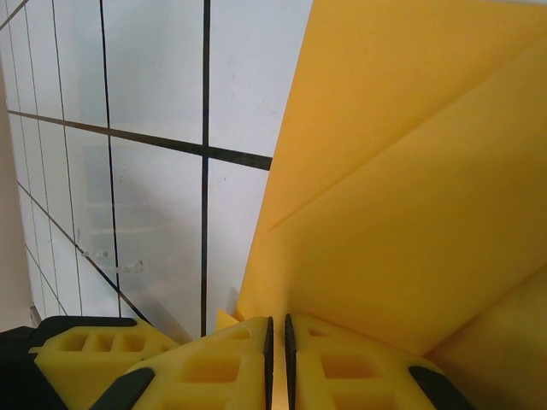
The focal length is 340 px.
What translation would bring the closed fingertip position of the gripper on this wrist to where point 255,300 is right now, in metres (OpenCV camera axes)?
(-0.008, -0.006, 0.011)

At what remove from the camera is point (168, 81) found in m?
0.134

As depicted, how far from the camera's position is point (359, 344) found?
0.233ft

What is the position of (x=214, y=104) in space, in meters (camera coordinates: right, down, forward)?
(-0.020, -0.035, 0.113)

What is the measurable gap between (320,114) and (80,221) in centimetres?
24.6

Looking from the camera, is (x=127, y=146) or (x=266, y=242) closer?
(x=266, y=242)

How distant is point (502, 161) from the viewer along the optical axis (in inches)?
2.06

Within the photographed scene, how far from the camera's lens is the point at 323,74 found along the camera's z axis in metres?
0.075

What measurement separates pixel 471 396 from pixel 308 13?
0.090 m

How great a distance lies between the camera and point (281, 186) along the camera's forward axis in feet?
0.294

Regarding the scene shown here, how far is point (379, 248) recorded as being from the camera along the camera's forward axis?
0.069 metres

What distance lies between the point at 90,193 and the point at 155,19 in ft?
0.464

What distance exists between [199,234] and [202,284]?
0.021 m

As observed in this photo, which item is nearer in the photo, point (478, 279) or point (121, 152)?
point (478, 279)

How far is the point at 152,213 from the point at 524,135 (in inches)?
5.79

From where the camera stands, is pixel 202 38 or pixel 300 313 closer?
pixel 300 313

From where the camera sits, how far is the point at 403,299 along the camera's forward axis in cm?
6.8

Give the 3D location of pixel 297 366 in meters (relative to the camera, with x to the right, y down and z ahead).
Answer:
(0.005, 0.030, 0.064)

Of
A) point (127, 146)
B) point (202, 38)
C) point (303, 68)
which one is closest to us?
point (303, 68)

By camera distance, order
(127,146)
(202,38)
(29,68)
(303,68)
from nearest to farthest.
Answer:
(303,68)
(202,38)
(127,146)
(29,68)

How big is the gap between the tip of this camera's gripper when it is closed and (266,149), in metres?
0.052

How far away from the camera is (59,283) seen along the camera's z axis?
36.1 centimetres

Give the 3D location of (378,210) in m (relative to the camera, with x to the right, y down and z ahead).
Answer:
(0.021, 0.000, 0.068)

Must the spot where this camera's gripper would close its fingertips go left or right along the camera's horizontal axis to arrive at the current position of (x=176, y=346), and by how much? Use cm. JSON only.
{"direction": "left", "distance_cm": 4.4}

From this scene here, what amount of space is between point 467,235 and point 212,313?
0.333 feet

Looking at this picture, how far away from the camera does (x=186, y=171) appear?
13.3 centimetres

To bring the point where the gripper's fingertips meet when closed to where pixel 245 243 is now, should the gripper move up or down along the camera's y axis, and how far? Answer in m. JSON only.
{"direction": "up", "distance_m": 0.023}
